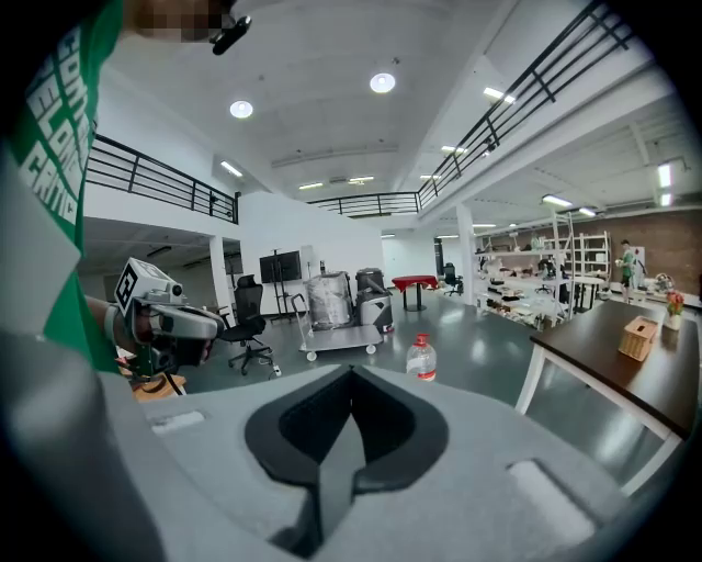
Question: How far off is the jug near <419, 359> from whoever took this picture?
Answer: 1.22m

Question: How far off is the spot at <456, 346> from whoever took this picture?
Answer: 1.92m

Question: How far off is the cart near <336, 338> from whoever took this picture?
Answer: 2.29m

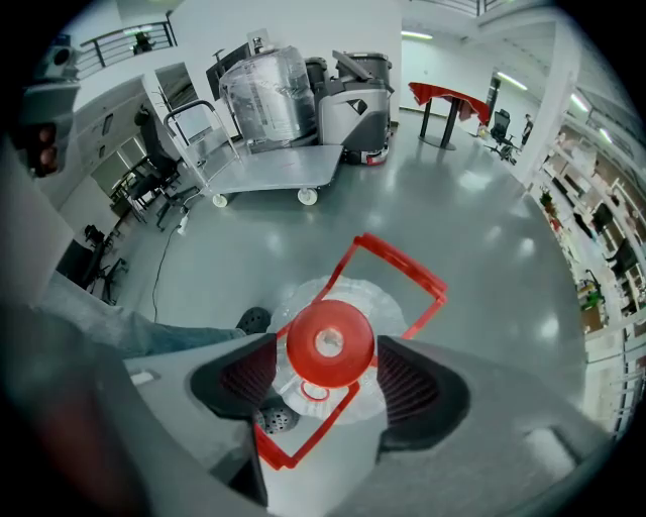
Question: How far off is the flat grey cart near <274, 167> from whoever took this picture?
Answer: 0.99m

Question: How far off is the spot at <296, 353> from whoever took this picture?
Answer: 0.08m

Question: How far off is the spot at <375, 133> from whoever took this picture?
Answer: 0.94m

